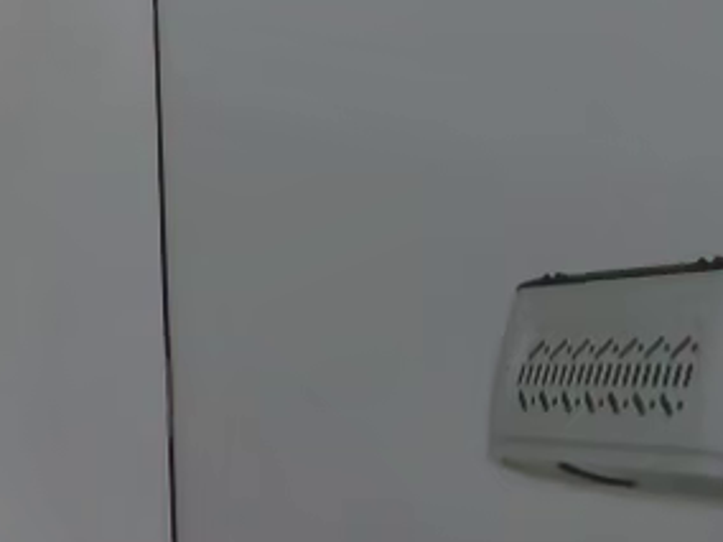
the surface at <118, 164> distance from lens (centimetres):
79.4
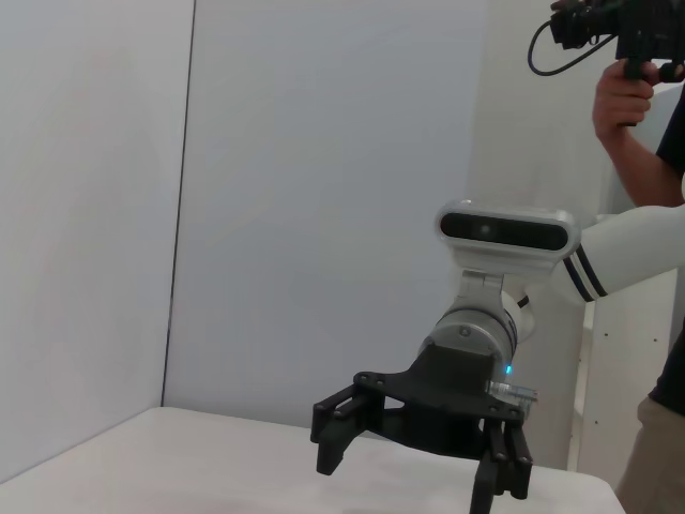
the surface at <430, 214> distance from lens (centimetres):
87.6
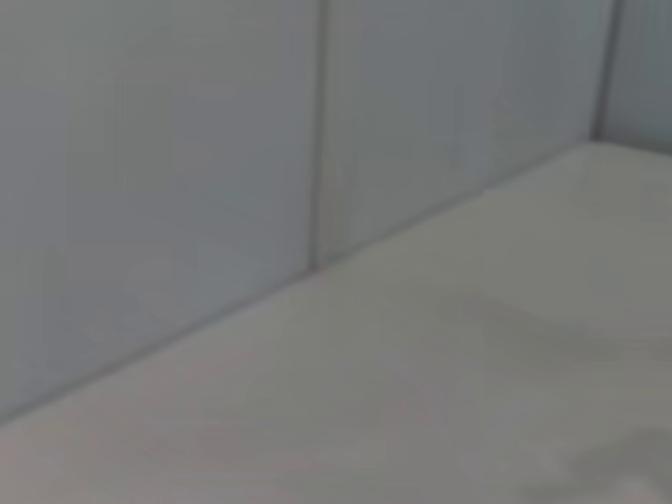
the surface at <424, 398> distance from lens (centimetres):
42.2
